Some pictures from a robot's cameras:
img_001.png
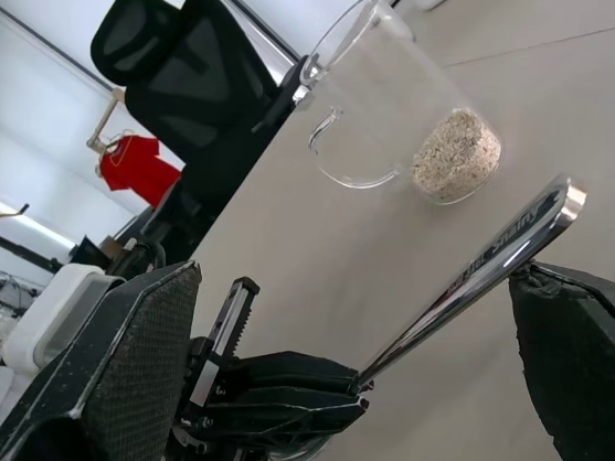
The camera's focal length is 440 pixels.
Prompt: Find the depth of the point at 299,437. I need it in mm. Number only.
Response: 152

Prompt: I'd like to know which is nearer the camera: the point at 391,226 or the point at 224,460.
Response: point at 224,460

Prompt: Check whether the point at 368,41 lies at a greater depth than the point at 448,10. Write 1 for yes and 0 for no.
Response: 0

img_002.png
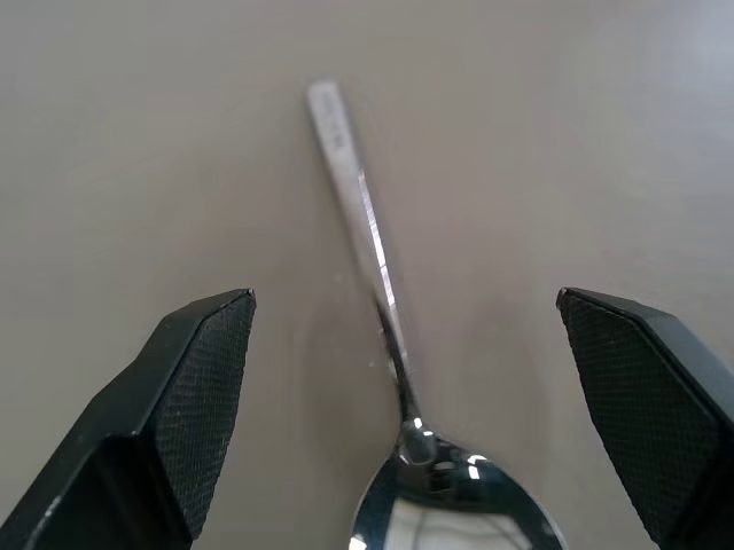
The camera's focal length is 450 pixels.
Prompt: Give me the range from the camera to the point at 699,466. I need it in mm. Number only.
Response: 60

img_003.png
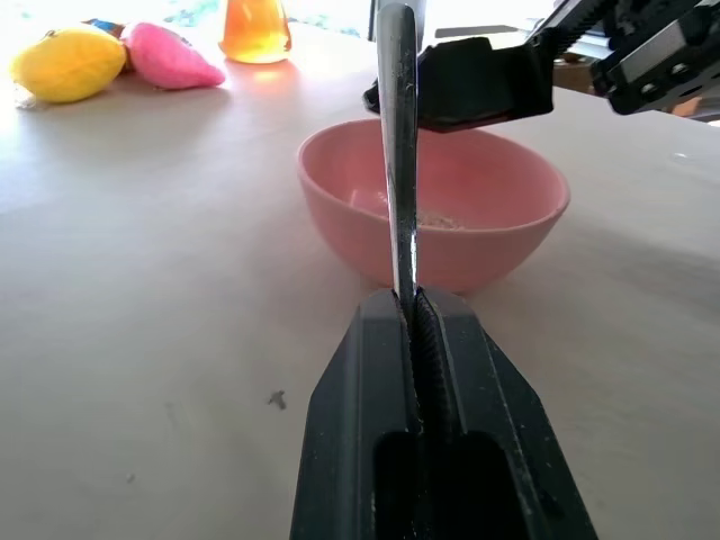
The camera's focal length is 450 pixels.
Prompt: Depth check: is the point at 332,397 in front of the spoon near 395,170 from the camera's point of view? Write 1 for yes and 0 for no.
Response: 1

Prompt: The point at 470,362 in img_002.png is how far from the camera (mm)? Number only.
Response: 111

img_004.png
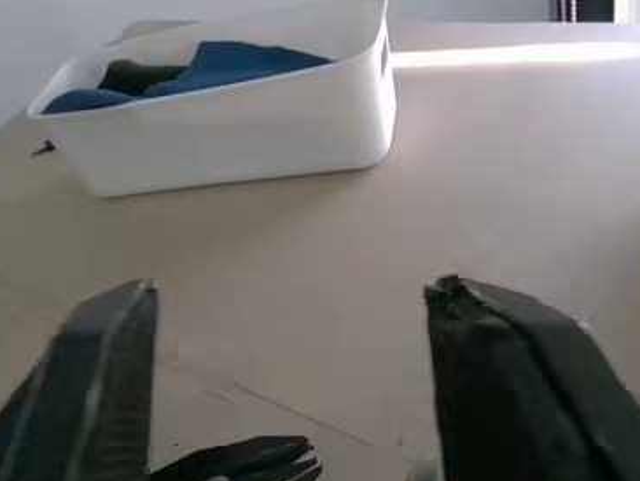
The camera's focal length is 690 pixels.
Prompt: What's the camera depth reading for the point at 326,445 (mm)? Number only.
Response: 311

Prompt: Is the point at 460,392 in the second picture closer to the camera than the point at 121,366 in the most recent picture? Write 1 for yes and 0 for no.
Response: 0

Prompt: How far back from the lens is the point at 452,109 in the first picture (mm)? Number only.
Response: 260

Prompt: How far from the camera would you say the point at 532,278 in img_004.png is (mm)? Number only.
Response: 366

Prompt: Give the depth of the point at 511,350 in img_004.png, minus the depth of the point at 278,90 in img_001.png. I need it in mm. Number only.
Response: -947

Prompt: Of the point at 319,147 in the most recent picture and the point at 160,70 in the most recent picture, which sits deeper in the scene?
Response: point at 160,70 in the most recent picture

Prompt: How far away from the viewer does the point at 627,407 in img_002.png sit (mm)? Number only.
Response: 76

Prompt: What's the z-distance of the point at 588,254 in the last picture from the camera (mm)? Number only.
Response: 368

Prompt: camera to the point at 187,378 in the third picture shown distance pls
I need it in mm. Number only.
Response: 178

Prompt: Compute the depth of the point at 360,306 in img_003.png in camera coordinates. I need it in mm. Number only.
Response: 81

